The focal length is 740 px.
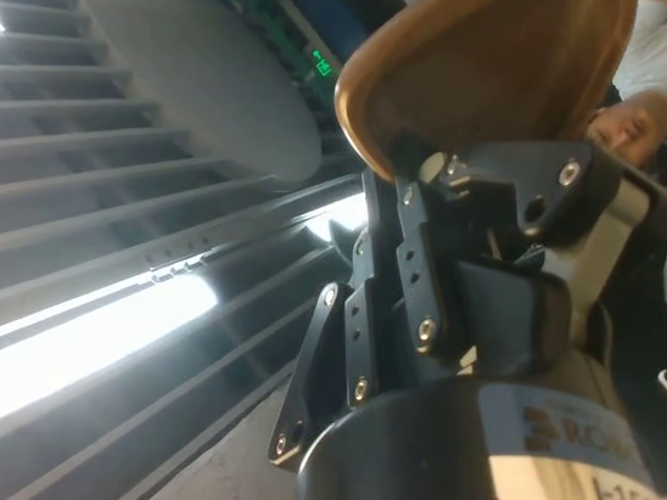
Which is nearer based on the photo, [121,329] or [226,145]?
[121,329]

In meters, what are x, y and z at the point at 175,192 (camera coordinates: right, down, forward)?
(-0.686, -0.249, 3.218)

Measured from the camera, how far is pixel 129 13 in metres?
3.654

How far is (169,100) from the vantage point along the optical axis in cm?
345.3

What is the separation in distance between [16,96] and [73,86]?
1.016ft

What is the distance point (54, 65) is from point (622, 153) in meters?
2.489

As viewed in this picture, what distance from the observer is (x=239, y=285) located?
10.174 feet

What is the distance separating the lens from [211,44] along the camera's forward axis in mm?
4064

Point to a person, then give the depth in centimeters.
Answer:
(638, 114), 173.3 centimeters

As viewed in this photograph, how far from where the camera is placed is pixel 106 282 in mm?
2418

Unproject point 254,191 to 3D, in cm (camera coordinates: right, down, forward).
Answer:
(-38.9, -28.9, 366.2)

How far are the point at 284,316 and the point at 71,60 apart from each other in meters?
1.517

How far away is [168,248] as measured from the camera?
2729mm

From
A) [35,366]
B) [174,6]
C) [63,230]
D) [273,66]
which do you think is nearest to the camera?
[35,366]

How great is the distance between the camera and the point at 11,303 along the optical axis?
6.980ft

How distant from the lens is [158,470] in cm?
222.1

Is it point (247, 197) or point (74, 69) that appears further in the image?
point (247, 197)

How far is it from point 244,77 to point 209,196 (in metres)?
1.094
